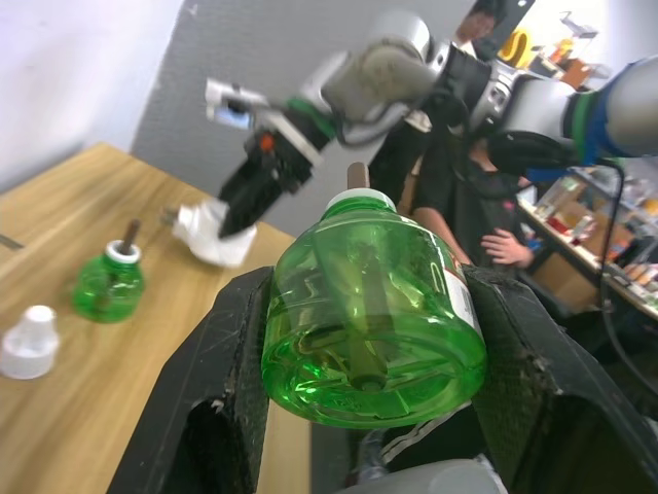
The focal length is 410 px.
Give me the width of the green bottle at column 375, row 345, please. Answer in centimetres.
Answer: Around 3.8 cm across.
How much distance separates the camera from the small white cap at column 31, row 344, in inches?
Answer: 8.8 in or so.
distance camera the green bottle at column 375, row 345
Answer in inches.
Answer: Looks like 2.7 in.
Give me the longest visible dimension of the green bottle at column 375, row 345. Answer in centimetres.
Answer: Looks like 5.4 cm.
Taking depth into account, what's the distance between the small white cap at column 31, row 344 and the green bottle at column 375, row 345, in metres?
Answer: Around 0.234 m, point to point.
